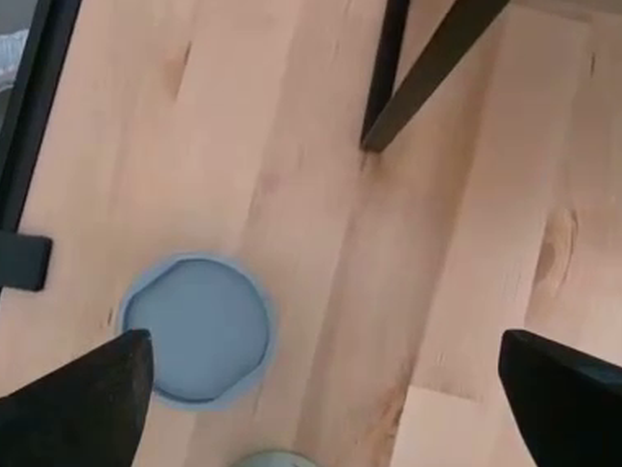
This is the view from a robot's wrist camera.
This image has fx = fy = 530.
* **the surface at (48, 118) camera distance:** 10 in
* **the surface at (425, 66) depth:** 6 in
* **distance from camera to the surface at (351, 183):** 10 in
* **the surface at (276, 4) depth from viewpoint:** 10 in
* **depth margin the surface at (28, 8) over the surface at (363, 319):** 32 in
* **depth reading for the surface at (585, 38):** 10 in
